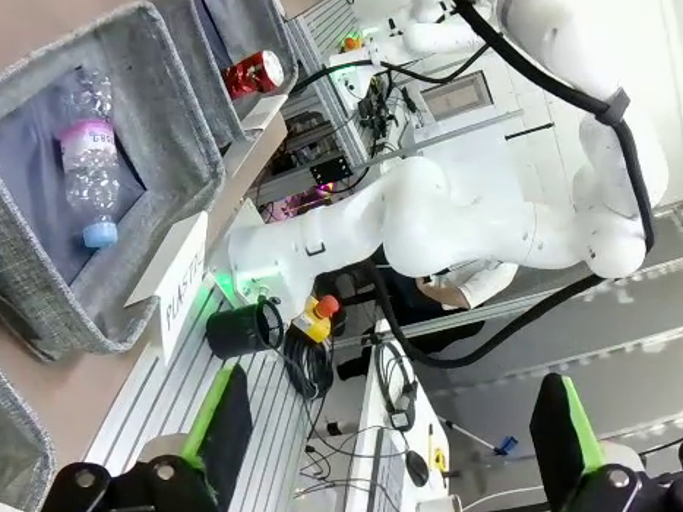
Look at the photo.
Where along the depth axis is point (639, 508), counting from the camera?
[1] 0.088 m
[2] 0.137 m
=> 1
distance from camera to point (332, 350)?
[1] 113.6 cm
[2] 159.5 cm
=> 1
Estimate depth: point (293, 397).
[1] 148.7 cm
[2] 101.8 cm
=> 2
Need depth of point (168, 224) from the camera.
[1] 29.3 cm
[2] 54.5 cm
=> 2
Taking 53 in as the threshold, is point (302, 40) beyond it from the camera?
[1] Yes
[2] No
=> 1
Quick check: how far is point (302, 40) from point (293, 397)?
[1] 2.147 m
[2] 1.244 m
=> 2
